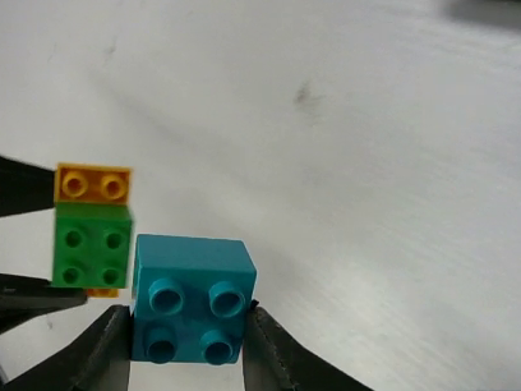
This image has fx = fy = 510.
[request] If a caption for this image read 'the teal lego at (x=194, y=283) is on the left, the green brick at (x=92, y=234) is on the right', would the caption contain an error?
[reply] yes
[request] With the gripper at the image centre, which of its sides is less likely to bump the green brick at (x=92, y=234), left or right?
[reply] right
